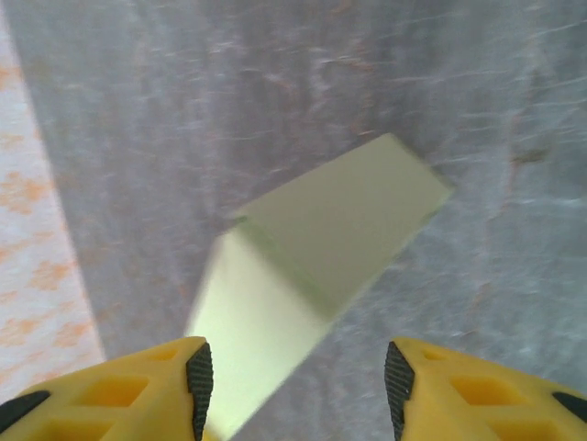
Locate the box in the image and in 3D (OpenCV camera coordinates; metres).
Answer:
(320, 247), at (0.007, 0.009, 0.113)

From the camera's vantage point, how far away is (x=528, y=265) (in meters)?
0.156

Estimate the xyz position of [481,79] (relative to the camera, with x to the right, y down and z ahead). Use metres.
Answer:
(0.072, -0.054, 0.138)

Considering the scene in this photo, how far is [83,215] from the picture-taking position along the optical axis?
1.453 ft

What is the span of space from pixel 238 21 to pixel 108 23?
130 mm

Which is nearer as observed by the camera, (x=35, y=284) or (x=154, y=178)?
(x=154, y=178)

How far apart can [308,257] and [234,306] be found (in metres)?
0.035

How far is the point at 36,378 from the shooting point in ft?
1.936

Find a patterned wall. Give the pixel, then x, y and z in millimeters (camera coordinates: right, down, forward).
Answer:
[37, 229], at (-351, 16, 479)

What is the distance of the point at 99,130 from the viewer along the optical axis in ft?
1.092

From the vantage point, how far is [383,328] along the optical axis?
222mm

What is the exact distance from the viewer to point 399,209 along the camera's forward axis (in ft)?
0.452

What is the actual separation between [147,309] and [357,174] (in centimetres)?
39.0

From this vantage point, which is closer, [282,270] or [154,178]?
[282,270]

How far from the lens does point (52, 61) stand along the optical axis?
13.07 inches

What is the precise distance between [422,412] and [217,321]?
0.280 feet

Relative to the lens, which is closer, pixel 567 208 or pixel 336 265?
pixel 336 265

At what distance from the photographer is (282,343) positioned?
11.7cm

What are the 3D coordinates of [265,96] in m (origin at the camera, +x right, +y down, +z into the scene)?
(-0.018, -0.069, 0.203)
